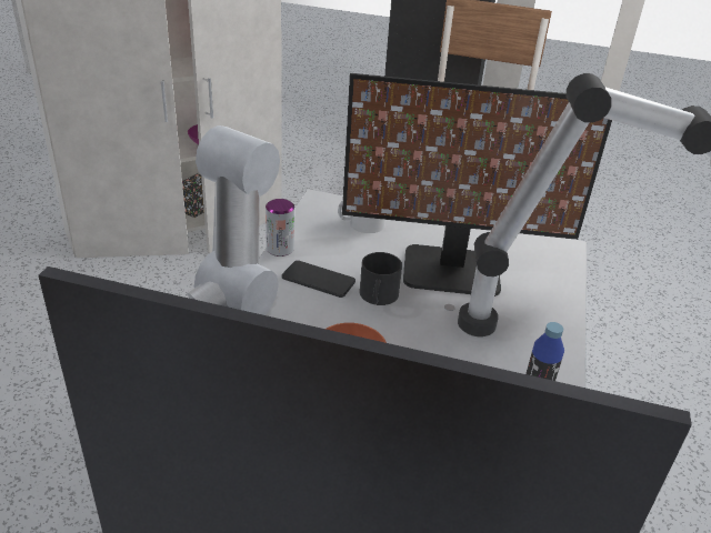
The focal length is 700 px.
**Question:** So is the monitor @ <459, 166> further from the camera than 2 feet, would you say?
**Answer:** Yes

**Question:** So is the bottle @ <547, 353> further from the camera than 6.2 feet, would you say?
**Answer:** No

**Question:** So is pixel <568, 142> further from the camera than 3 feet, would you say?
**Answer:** Yes

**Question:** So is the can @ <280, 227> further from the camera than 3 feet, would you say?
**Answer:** Yes

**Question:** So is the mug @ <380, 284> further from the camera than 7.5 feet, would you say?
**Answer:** No

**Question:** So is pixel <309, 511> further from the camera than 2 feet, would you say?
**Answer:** Yes

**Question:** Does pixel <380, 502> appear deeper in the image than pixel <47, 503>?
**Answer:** No

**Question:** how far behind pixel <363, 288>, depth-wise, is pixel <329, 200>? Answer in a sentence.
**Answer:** Pixel <329, 200> is 1.2 feet farther back.

